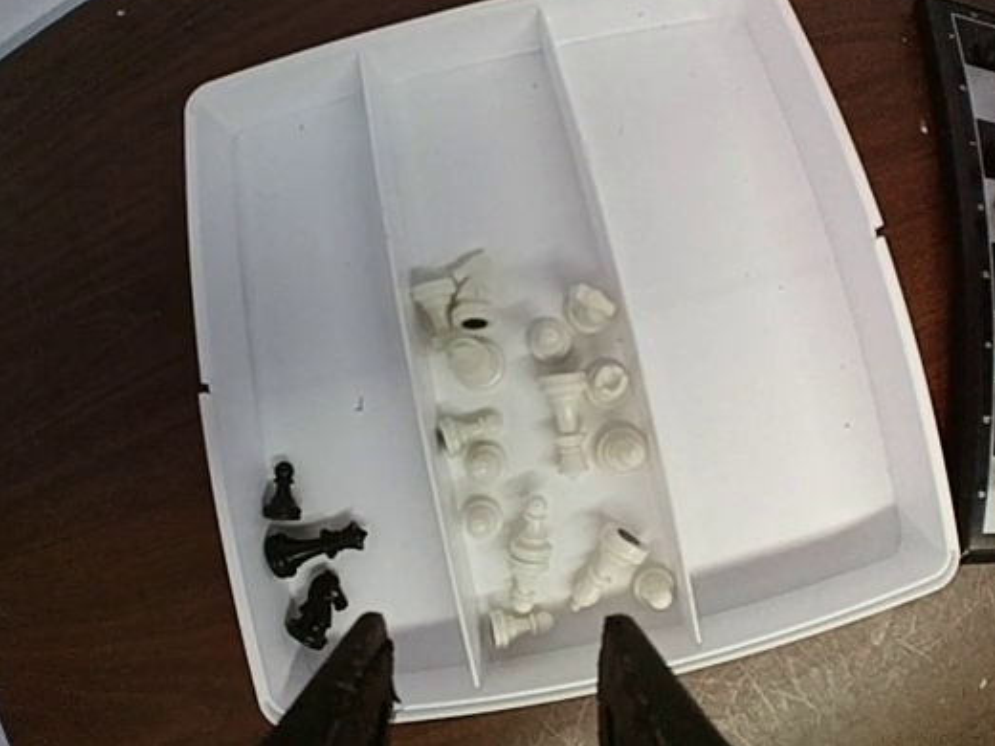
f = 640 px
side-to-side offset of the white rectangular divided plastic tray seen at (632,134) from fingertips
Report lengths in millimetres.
Maybe 59 millimetres to the right.
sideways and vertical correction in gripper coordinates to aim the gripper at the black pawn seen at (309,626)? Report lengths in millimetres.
Move 75 millimetres to the left and 124 millimetres down.
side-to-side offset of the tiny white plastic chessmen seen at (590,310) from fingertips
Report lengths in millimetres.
Maybe 35 millimetres to the right.
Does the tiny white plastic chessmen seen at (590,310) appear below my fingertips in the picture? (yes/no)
No.
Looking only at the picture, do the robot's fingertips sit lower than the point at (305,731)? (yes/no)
No.
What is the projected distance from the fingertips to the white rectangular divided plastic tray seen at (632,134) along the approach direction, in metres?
0.216 metres ahead.
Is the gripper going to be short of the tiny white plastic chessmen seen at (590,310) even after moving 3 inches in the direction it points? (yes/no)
Yes
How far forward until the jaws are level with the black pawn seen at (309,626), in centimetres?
Roughly 9.4 centimetres.
